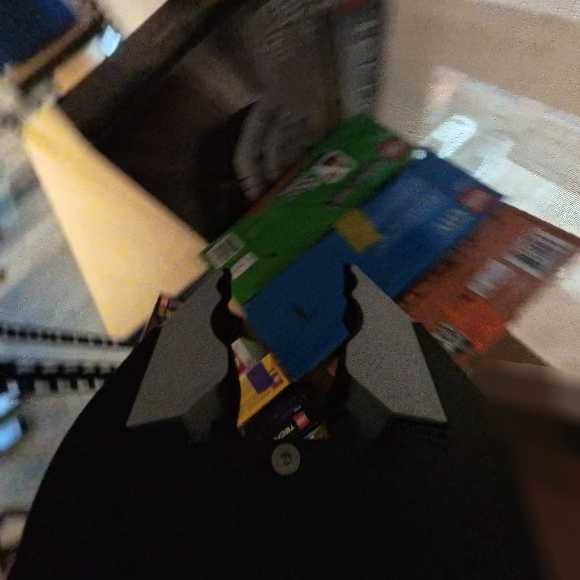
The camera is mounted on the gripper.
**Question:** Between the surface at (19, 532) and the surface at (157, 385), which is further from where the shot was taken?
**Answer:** surface at (19, 532)

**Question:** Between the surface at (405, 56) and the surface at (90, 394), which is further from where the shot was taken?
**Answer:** surface at (90, 394)

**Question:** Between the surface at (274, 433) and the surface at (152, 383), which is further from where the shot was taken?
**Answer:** surface at (274, 433)

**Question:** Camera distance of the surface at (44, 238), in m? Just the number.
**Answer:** 1.851

